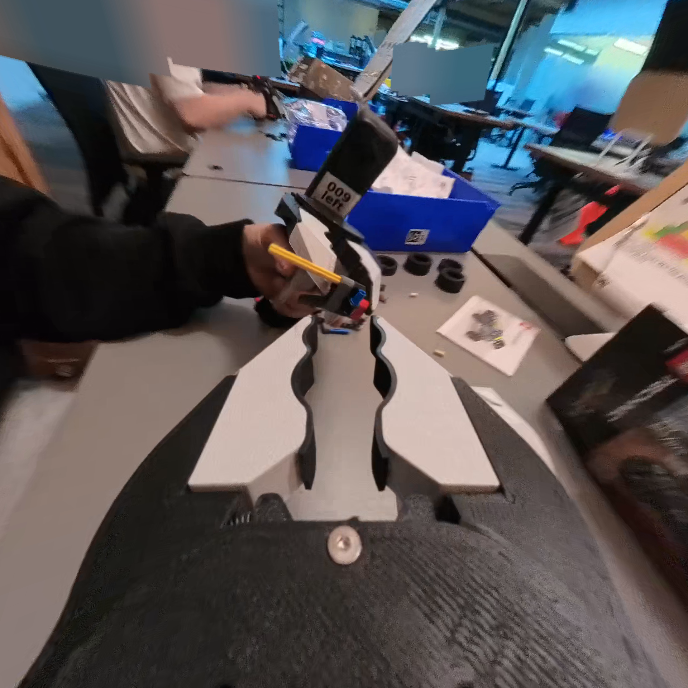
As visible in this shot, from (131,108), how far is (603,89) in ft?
19.766

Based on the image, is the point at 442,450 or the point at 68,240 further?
the point at 68,240

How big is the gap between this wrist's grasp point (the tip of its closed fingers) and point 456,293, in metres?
0.373

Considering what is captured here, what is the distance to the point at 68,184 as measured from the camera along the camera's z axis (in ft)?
6.917

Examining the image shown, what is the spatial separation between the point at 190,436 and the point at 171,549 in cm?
2.6

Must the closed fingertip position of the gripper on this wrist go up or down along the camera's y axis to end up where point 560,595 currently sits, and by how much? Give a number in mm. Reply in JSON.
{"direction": "down", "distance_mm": 53}

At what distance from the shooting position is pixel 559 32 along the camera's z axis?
4434 mm

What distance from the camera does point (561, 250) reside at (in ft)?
9.052

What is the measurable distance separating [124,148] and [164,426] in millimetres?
1156

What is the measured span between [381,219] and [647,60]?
1.838 m

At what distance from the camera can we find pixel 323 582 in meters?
0.045

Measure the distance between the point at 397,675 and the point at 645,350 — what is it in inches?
12.24

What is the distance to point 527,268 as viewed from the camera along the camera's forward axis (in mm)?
593

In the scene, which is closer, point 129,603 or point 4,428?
point 129,603

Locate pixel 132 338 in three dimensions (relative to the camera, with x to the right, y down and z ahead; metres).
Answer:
(-0.217, -0.006, 0.297)

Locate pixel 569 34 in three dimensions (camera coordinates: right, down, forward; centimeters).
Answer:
(341.6, -468.4, 436.5)

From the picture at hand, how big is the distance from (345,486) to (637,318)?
0.915ft

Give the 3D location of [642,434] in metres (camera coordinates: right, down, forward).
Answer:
(0.240, 0.072, 0.231)

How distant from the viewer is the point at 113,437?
8.90 inches

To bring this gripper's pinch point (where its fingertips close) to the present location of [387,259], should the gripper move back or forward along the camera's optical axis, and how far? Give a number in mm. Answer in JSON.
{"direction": "forward", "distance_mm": 337}

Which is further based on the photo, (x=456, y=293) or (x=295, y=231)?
(x=456, y=293)

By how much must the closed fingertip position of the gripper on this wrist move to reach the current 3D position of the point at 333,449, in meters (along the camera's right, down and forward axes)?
(-0.009, 0.106, 0.096)

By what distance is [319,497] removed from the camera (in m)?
0.220

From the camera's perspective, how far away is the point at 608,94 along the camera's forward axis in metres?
3.994

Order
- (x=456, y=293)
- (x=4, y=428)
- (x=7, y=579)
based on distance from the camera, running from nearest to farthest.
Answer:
(x=7, y=579)
(x=4, y=428)
(x=456, y=293)

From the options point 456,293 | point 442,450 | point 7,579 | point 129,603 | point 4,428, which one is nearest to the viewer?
point 129,603

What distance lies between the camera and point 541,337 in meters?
0.424
